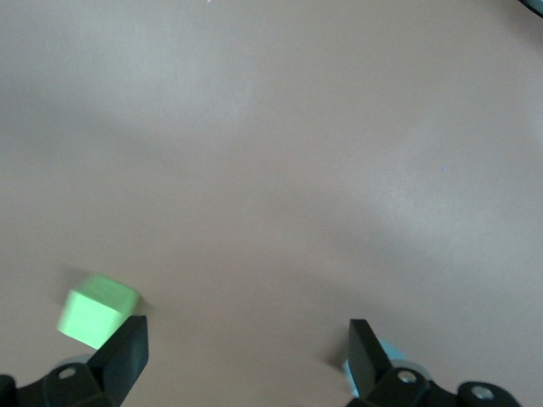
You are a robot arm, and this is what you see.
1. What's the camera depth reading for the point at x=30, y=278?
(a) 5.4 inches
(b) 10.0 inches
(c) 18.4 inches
c
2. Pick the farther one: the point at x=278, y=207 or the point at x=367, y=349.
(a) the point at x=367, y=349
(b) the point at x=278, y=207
b
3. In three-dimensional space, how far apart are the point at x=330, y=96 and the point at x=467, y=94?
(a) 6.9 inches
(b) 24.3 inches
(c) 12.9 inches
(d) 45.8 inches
a
